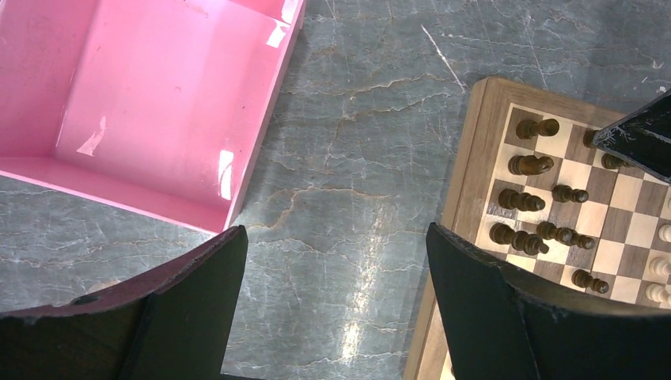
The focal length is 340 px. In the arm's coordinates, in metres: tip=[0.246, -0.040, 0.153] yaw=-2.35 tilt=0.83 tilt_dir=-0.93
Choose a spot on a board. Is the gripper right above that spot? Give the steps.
Board: pixel (625, 211)
Spot straight below the gripper: (311, 202)
Offset right in the picture ~ 0.287 m
Offset up in the picture ~ -0.012 m
Picture right, in the arm's axes = (cos(yaw), sin(yaw)) = (cos(-2.35), sin(-2.35)) = (-0.703, -0.711)
Picture up, in the arm's axes = (-sin(yaw), cos(yaw)) = (0.711, -0.703)
Move = offset right * picture right + offset up * picture up = 0.287 * (-0.703, -0.711) + (-0.012) * (0.711, -0.703) = (-0.210, -0.196) m
Goal = tip + move = (0.246, -0.040) + (-0.210, -0.196) = (0.036, -0.236) m
Length of the move = sqrt((-0.210)**2 + (-0.196)**2) = 0.287 m
Lined up (within 0.02 m)? 0.287 >= 0.02, so no
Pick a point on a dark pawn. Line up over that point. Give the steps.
Dark pawn: pixel (583, 280)
Spot straight below the gripper: (311, 202)
Offset right in the picture ~ 0.236 m
Offset up in the picture ~ -0.071 m
Picture right, in the arm's axes = (cos(yaw), sin(yaw)) = (cos(-2.35), sin(-2.35)) = (-0.703, -0.711)
Picture up, in the arm's axes = (-sin(yaw), cos(yaw)) = (0.711, -0.703)
Move = offset right * picture right + offset up * picture up = 0.236 * (-0.703, -0.711) + (-0.071) * (0.711, -0.703) = (-0.216, -0.118) m
Goal = tip + move = (0.246, -0.040) + (-0.216, -0.118) = (0.030, -0.158) m
Length of the move = sqrt((-0.216)**2 + (-0.118)**2) = 0.246 m
Lined up before moving (within 0.02 m)? 0.246 >= 0.02, so no
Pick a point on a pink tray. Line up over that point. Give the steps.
Pink tray: pixel (141, 79)
Spot straight below the gripper: (311, 202)
Offset right in the picture ~ -0.130 m
Offset up in the picture ~ 0.097 m
Picture right, in the arm's axes = (cos(yaw), sin(yaw)) = (cos(-2.35), sin(-2.35)) = (-0.703, -0.711)
Picture up, in the arm's axes = (-sin(yaw), cos(yaw)) = (0.711, -0.703)
Move = offset right * picture right + offset up * picture up = -0.130 * (-0.703, -0.711) + 0.097 * (0.711, -0.703) = (0.160, 0.024) m
Goal = tip + move = (0.246, -0.040) + (0.160, 0.024) = (0.406, -0.016) m
Length of the move = sqrt(0.160**2 + 0.024**2) = 0.162 m
Lined up before moving (within 0.02 m)? 0.162 >= 0.02, so no
